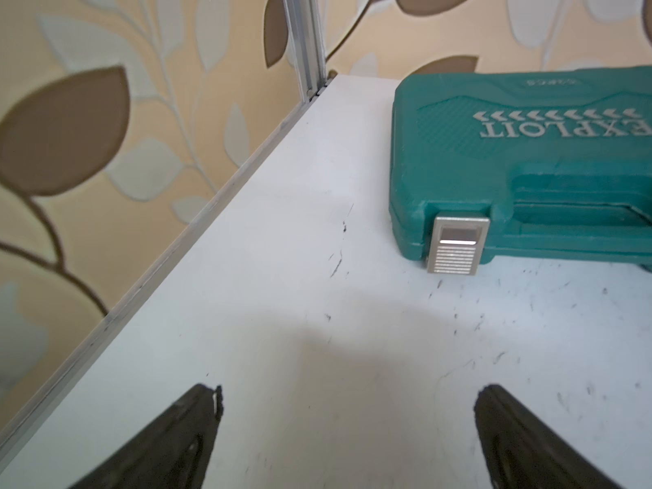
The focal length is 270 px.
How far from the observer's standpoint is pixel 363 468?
0.449ft

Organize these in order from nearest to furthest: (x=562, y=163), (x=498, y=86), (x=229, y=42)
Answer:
(x=562, y=163) < (x=498, y=86) < (x=229, y=42)

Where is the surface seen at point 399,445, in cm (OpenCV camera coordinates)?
(3.9, 9.8, 13.9)

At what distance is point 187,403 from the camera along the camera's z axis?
86mm

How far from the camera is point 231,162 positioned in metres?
0.360

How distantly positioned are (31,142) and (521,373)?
1.106 feet

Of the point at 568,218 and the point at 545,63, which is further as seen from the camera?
the point at 545,63

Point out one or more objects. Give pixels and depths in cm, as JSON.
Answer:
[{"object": "teal tool case", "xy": [550, 168], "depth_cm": 16.8}]

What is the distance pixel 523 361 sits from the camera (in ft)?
0.499

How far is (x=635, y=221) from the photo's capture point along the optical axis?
16.4 cm

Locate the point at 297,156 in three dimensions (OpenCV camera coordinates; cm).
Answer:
(-3.0, -9.1, 30.4)

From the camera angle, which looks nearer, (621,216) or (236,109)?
(621,216)

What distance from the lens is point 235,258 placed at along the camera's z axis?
0.756ft

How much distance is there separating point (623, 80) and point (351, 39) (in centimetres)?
32.6

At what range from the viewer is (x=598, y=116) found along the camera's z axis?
18.9 centimetres

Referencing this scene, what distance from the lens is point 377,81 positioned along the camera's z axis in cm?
38.9

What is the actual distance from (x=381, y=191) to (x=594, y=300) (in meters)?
0.173

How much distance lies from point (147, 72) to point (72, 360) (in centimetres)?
23.6
